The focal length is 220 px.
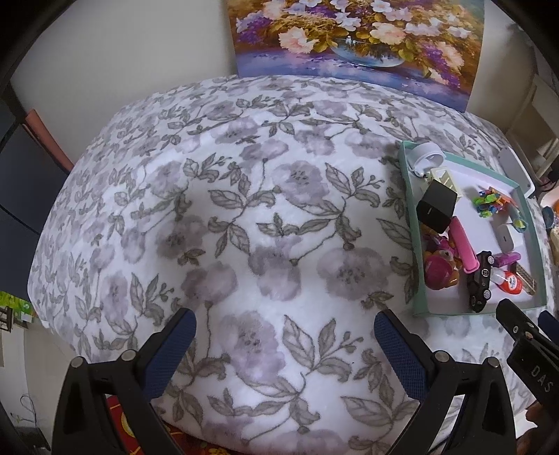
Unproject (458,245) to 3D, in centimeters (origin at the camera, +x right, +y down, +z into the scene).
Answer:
(18.5, -0.1, 17.0)

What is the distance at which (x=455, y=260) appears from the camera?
0.181 m

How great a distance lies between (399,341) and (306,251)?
154 millimetres

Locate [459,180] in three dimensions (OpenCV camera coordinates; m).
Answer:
(0.279, -0.103, 0.243)

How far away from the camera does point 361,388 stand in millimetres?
165

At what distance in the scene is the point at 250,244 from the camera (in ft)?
0.769

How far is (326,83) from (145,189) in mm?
420

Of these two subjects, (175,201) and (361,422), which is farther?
(175,201)

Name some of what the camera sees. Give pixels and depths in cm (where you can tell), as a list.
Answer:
- black cube [437,207]: 18.0 cm
- shallow green-rimmed tray [476,229]
- black toy car [481,280]

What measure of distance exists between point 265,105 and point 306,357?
1.334ft

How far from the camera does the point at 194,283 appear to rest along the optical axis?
222 mm

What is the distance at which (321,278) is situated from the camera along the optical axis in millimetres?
214

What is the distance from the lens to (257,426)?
0.157 meters

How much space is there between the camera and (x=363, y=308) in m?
0.198

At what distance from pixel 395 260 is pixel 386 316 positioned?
0.451 feet

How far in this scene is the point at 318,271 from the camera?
0.216m

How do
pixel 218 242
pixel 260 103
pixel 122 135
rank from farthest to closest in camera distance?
pixel 122 135, pixel 260 103, pixel 218 242
